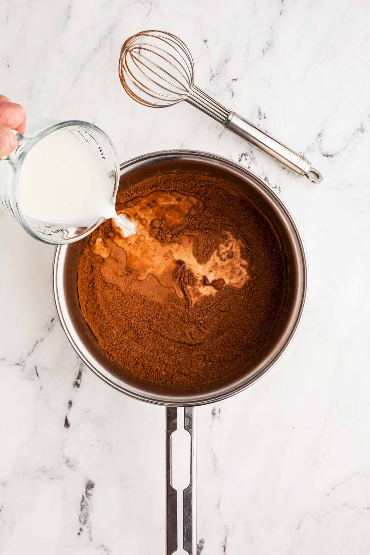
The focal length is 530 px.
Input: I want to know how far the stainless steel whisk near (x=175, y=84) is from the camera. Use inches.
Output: approximately 19.0 inches
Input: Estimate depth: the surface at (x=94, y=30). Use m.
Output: approximately 0.473 meters
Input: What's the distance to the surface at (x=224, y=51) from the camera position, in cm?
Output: approximately 47.2 centimeters
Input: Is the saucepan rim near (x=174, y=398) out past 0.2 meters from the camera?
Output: yes
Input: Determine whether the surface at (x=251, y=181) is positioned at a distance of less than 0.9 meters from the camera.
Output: yes
